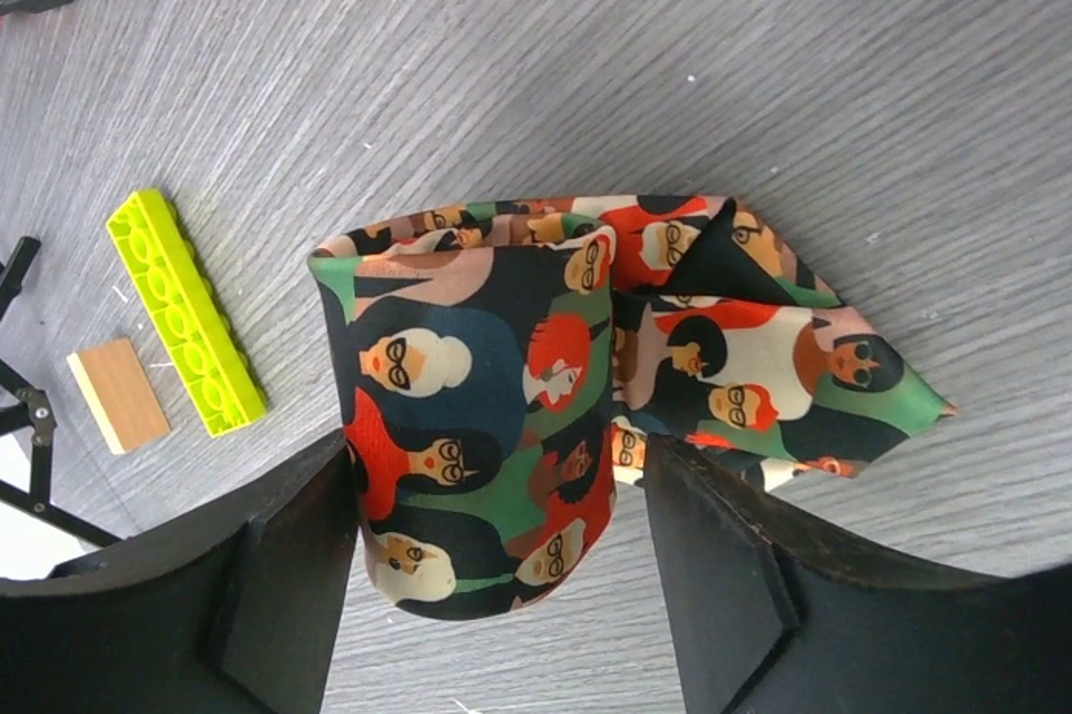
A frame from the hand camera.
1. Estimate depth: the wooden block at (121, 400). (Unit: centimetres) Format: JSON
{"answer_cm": 30.9}
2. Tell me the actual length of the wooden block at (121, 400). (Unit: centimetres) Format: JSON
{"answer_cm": 5.0}
